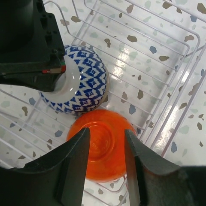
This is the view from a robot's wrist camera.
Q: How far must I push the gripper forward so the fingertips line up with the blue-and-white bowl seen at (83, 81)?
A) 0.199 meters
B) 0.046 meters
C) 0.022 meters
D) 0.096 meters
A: D)
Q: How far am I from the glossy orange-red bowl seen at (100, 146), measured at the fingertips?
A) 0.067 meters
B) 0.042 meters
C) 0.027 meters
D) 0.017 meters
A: A)
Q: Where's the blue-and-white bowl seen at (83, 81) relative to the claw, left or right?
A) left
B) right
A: A)
